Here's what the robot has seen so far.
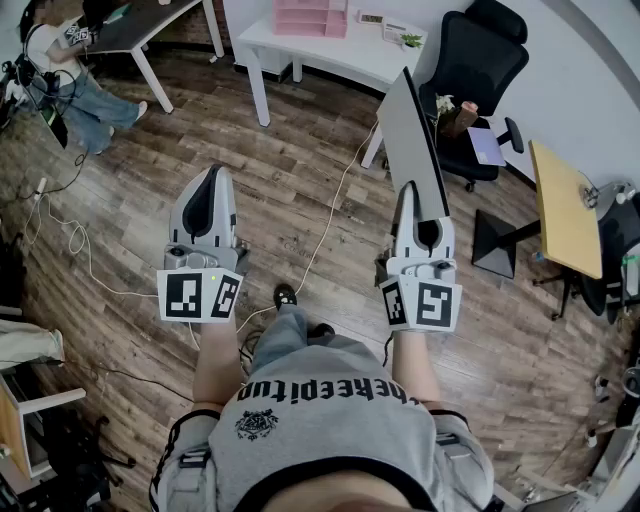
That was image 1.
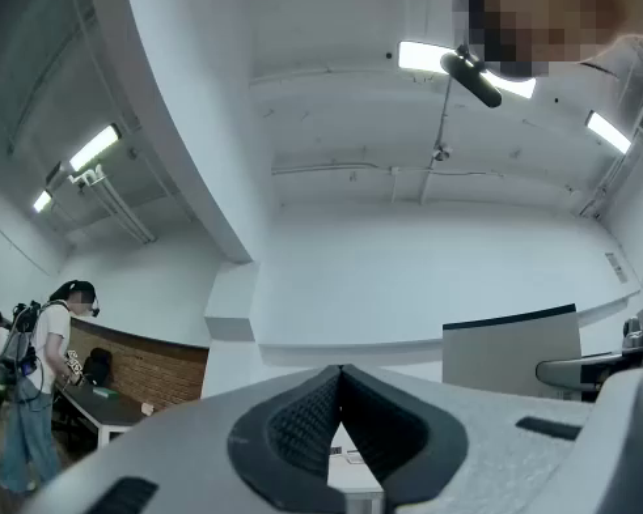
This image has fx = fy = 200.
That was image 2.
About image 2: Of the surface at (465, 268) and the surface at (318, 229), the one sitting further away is the surface at (318, 229).
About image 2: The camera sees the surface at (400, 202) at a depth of two hundred twenty-five centimetres.
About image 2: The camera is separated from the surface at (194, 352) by one hundred sixty-one centimetres.
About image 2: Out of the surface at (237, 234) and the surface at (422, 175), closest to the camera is the surface at (237, 234).
